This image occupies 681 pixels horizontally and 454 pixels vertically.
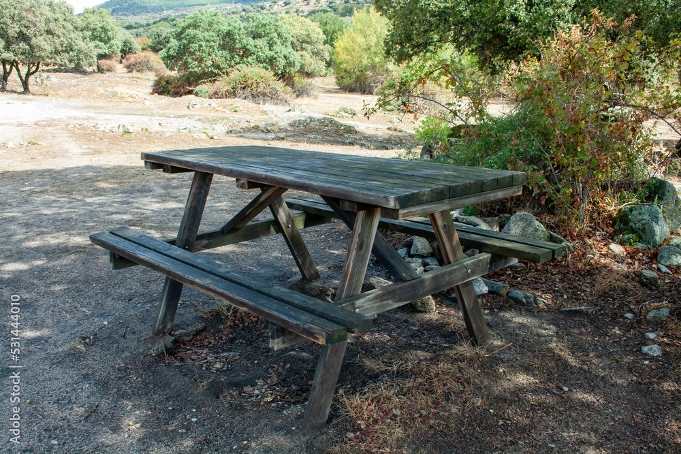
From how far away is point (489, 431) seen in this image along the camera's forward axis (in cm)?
221

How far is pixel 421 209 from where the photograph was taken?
212 cm

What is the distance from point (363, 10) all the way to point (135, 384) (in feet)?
117

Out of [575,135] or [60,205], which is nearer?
[575,135]

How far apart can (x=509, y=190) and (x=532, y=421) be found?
1.12m

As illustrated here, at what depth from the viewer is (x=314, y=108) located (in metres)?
20.3

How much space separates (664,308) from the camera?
129 inches

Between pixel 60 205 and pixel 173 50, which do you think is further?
pixel 173 50

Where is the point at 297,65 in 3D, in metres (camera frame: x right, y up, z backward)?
(-1.92, 7.21, -22.31)

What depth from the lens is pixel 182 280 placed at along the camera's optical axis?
2.61 meters

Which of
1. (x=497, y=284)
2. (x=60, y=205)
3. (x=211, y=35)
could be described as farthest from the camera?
(x=211, y=35)

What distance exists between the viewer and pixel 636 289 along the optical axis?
3572 mm

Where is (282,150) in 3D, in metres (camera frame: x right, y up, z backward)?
(-0.46, 0.60, -3.93)

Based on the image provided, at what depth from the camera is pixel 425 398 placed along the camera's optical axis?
240 cm

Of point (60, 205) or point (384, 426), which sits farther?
point (60, 205)

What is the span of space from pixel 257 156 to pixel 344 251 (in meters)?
1.66

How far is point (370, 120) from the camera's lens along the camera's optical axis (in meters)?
18.0

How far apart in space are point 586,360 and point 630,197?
2.35m

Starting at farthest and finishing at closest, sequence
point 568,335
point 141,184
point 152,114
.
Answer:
point 152,114, point 141,184, point 568,335

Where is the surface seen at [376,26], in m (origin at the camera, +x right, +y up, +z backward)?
(2.01, 11.24, -28.19)

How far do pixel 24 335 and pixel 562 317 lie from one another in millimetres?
3450

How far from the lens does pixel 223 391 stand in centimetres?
254

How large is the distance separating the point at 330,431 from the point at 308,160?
5.47 feet
